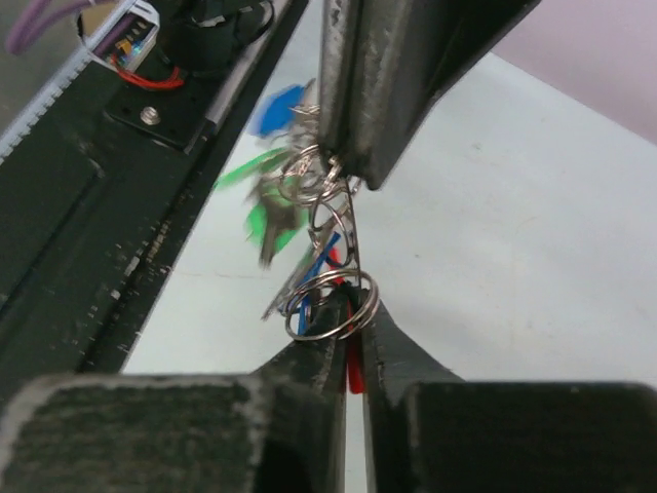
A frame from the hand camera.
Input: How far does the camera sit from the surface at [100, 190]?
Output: Its depth is about 0.353 metres.
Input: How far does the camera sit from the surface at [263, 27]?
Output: Its depth is about 0.448 metres.
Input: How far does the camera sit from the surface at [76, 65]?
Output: Its depth is about 0.389 metres.
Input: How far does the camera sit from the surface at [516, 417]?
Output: Its depth is about 0.032 metres.
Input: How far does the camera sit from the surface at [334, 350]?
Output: Its depth is about 0.092 metres.
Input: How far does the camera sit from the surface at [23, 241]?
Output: Its depth is about 0.322 metres.
